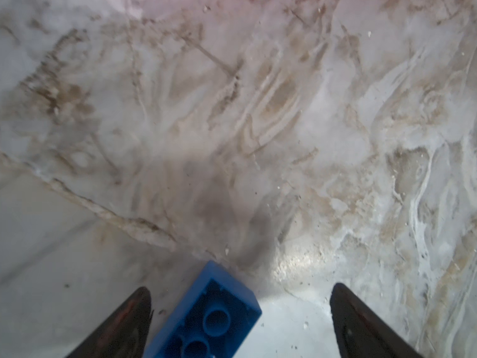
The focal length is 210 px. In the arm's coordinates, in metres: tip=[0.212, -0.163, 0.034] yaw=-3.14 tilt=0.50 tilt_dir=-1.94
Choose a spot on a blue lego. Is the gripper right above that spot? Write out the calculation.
Blue lego: pixel (211, 321)
Going straight down, the gripper lands at: (234, 291)
Offset right in the image ≈ -0.011 m
Offset up in the image ≈ -0.012 m
Image right, in the arm's axes = (cos(yaw), sin(yaw)) = (cos(-3.14), sin(-3.14)) = (-1.000, -0.002)
Image up, in the arm's axes = (-sin(yaw), cos(yaw)) = (0.002, -1.000)
Move = offset right × image right + offset up × image up = -0.011 × (-1.000, -0.002) + (-0.012) × (0.002, -1.000) = (0.011, 0.012) m
Goal = tip + move = (0.212, -0.163) + (0.011, 0.012) = (0.223, -0.151) m
Distance to move = √(0.011² + 0.012²) = 0.016 m
Lined up (within 0.02 m)? 0.016 < 0.02, so yes
